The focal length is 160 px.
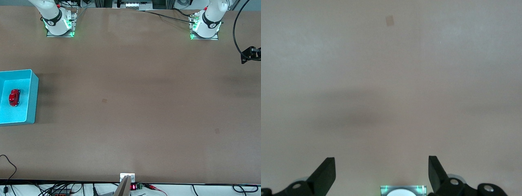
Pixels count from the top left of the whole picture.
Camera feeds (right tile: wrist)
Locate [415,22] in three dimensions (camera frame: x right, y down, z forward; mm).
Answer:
(70, -242, 496)

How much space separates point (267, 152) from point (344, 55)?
0.538 meters

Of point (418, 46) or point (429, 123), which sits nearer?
point (418, 46)

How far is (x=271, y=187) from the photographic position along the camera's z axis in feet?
2.336

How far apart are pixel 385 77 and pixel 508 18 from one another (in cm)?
42.0

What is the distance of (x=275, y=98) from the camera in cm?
59.3

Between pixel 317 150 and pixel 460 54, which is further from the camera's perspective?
pixel 317 150

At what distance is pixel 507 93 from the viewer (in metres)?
0.537

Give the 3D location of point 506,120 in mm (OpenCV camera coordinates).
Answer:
(410, 75, 563)

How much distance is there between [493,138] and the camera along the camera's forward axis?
0.585 meters

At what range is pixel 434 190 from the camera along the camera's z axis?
89mm

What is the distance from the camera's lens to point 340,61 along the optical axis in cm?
54.3

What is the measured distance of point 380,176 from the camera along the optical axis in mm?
664

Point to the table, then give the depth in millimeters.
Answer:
(381,171), 656 millimeters

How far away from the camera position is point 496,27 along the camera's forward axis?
1.590 feet

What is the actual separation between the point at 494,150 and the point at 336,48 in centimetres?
68.9

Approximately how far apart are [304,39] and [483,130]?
0.709m
